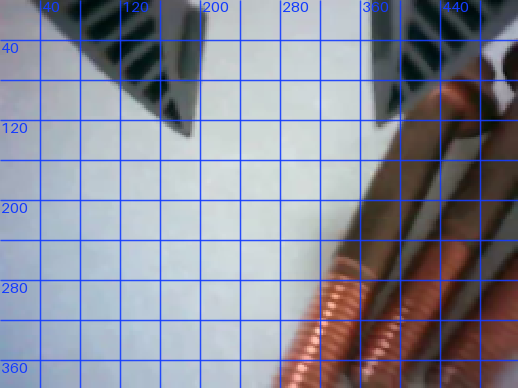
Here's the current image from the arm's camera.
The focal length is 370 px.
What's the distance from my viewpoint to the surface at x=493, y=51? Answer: ~0.131m
